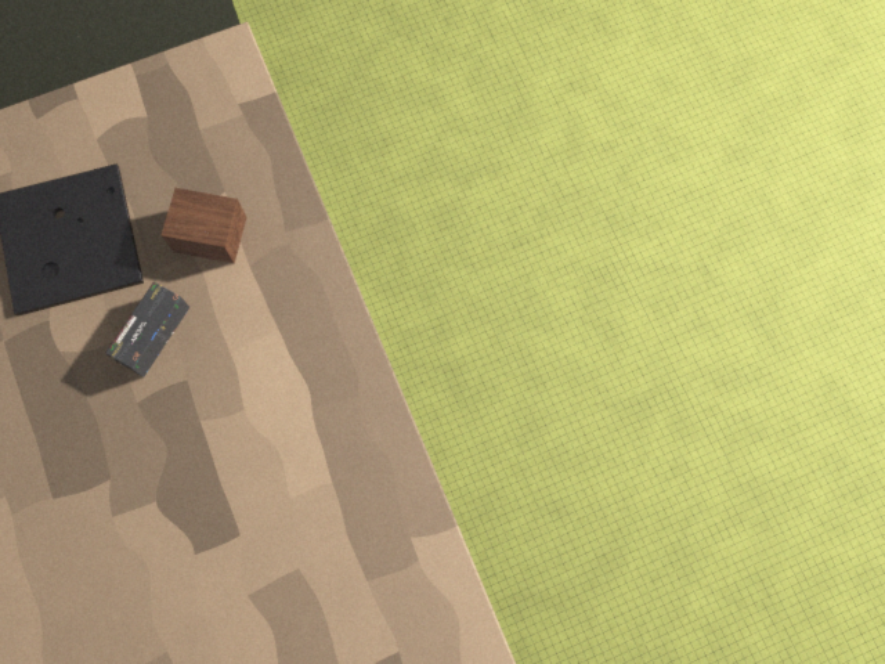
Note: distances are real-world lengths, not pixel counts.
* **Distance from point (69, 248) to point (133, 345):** 141 mm
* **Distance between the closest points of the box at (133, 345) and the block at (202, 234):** 44 mm
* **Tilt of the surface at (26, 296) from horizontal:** 0°
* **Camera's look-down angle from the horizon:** 75°
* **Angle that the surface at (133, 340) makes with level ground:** 0°
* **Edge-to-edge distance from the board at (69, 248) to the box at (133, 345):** 24 mm
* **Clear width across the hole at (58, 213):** 13 mm
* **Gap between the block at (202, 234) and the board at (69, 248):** 36 mm
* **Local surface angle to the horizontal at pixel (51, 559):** 0°
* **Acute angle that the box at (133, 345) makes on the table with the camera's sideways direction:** 61°
